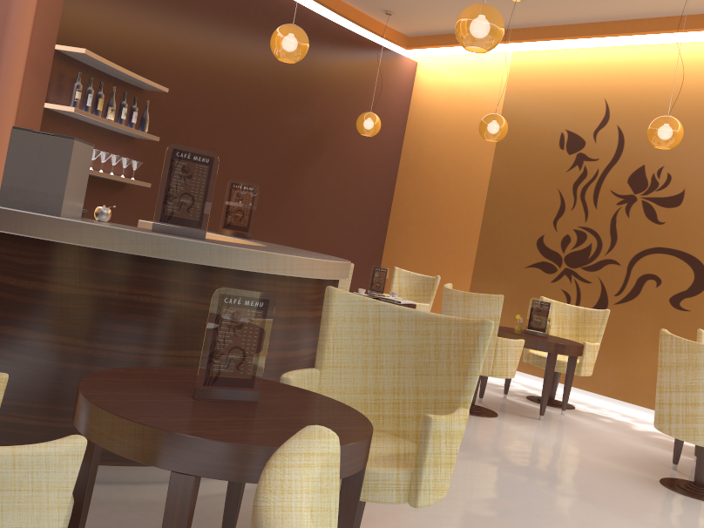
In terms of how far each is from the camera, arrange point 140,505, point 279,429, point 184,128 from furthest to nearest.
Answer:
point 184,128 → point 140,505 → point 279,429

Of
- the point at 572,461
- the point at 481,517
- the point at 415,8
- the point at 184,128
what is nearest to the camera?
the point at 481,517

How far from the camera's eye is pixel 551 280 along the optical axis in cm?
872

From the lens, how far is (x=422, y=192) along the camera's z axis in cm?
1017

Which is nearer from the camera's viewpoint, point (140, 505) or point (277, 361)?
point (140, 505)

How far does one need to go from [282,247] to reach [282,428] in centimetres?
287

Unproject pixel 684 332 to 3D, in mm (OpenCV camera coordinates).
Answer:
(3286, 675, 7649)

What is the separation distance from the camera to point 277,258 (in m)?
3.65

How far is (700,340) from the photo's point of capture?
21.8 ft

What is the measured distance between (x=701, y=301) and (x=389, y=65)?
16.0ft

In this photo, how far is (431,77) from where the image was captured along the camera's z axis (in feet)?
33.7

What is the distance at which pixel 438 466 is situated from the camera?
272 cm

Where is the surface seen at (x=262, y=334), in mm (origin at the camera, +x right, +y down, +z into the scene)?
(-274, 214, 2379)

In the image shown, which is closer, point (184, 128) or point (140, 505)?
point (140, 505)

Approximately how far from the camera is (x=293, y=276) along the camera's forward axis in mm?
3836

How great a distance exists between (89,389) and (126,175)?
5113 mm

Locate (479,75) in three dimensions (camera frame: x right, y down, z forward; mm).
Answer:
(1620, -2394, 9720)

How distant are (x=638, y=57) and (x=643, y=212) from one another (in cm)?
171

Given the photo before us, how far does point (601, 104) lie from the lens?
8512mm

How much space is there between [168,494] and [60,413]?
1.55 metres

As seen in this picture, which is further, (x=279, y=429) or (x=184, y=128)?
(x=184, y=128)

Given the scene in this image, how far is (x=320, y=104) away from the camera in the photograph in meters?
9.29

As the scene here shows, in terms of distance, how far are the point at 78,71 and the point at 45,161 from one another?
10.4ft
